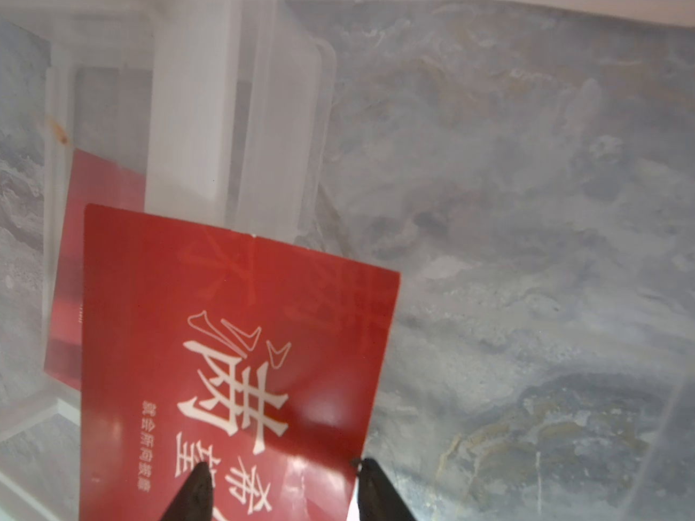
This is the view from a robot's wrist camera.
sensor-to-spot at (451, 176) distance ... 15.6 centimetres
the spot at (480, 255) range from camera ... 15.7 centimetres
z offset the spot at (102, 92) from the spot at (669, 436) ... 4.8 centimetres
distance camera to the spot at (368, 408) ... 9.2 centimetres
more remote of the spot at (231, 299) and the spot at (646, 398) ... the spot at (646, 398)
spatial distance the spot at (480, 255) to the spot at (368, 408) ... 8.8 centimetres
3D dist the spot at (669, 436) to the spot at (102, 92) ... 30.3 centimetres
